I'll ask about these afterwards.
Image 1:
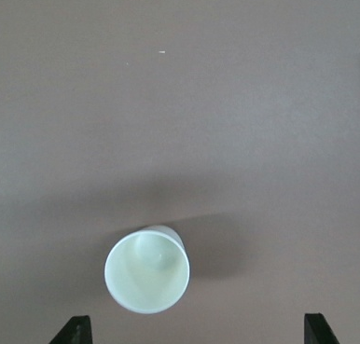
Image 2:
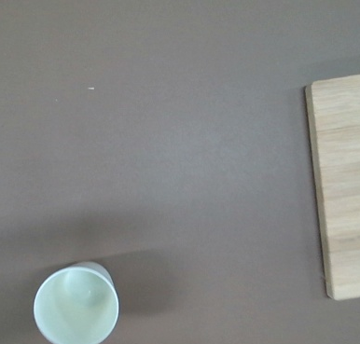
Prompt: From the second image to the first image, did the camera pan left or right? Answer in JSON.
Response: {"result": "left"}

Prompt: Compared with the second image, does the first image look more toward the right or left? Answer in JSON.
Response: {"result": "left"}

